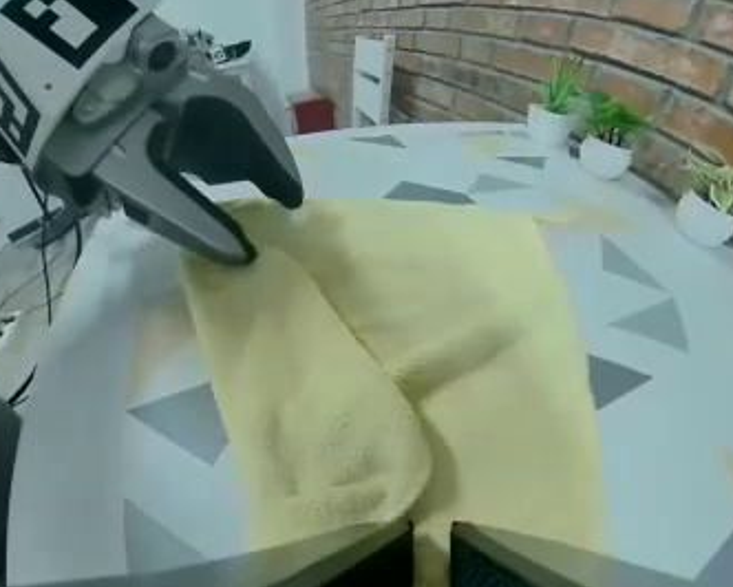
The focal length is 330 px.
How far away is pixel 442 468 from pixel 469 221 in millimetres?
190

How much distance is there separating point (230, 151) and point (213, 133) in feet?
0.052

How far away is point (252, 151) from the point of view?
21.2 centimetres

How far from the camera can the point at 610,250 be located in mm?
220

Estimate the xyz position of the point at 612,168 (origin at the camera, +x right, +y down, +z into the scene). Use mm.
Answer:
(275, -159, 319)

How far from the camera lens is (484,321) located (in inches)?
6.59

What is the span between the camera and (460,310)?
6.85 inches

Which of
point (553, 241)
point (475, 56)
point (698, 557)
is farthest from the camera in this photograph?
point (475, 56)

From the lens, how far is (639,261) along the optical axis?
20.9 centimetres

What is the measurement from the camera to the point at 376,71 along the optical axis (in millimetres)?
922

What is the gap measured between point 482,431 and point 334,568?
0.082 meters

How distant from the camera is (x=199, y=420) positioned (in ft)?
0.439

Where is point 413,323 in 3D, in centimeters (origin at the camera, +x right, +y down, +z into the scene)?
(2.4, 1.5, 16.8)

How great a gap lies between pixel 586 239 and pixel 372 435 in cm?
22.9

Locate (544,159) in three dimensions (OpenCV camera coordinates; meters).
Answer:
(0.210, -0.173, 0.369)

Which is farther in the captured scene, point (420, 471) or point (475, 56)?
point (475, 56)

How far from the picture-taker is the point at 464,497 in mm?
100

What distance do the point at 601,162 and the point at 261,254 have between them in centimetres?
37.4

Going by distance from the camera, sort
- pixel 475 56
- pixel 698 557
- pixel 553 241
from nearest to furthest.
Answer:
pixel 698 557 < pixel 553 241 < pixel 475 56

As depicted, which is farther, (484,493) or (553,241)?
(553,241)

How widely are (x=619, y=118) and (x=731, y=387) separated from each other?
0.310 metres

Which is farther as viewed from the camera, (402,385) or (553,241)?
(553,241)

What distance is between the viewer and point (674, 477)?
8.9 centimetres
